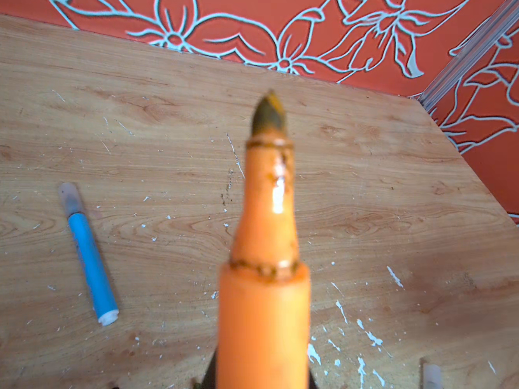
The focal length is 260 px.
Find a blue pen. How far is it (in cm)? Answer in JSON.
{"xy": [104, 303], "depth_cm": 21.3}
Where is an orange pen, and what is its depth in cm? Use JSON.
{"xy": [273, 343], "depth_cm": 4.9}
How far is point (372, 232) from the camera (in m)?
0.376
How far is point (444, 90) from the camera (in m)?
0.719
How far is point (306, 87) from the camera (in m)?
0.549
